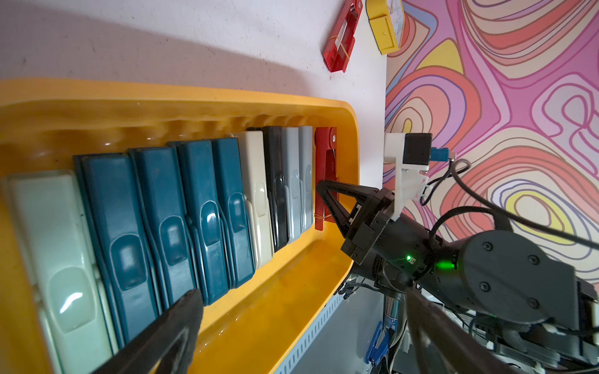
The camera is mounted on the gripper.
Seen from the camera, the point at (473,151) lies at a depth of 0.56 m.
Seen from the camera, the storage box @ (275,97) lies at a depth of 0.17 m.
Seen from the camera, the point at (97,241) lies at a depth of 0.13 m.
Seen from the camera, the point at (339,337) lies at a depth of 0.51 m.
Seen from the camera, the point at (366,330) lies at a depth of 0.67 m.
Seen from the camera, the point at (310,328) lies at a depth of 0.39 m.
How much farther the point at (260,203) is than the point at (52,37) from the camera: 0.10 m.
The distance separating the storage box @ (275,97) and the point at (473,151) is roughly 0.62 m.
